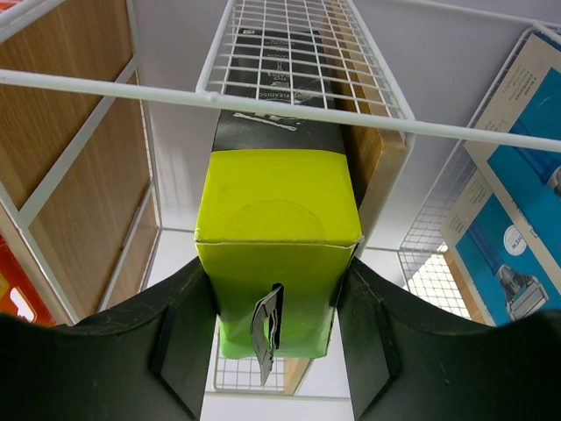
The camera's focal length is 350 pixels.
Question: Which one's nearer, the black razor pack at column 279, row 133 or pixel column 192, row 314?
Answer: Pixel column 192, row 314

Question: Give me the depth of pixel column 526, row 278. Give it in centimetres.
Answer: 29.8 cm

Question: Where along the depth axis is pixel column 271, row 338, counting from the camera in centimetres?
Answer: 13.9 cm

